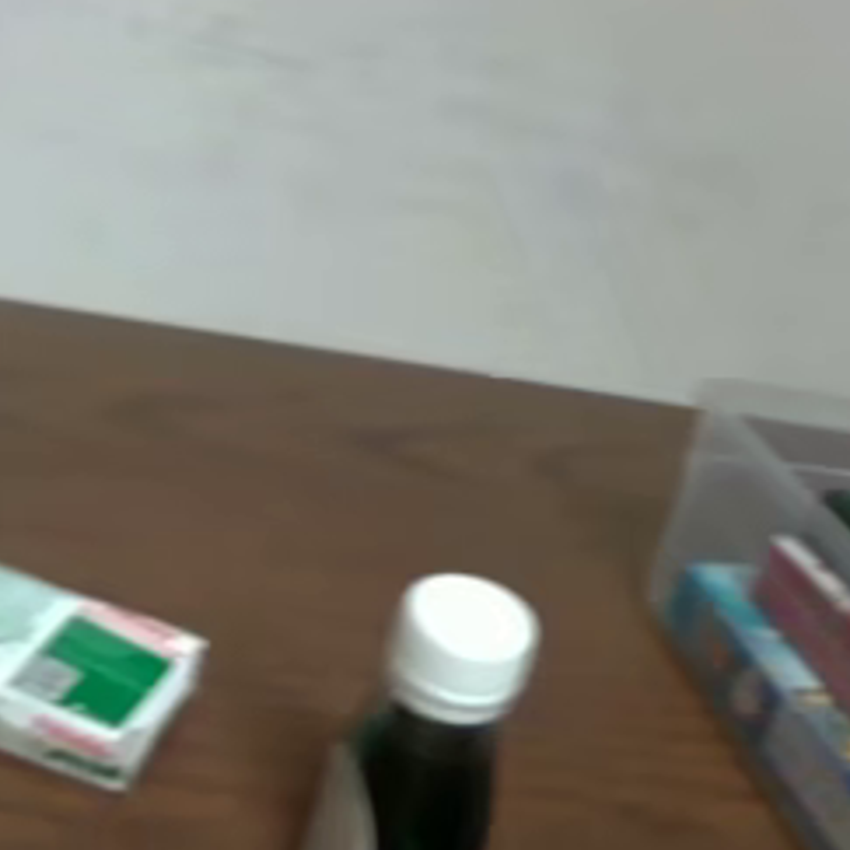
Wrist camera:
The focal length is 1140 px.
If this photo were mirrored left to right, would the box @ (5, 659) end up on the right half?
Yes.
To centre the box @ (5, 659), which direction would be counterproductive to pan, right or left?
Right.
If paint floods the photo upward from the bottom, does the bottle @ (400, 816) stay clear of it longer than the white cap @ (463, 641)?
No.
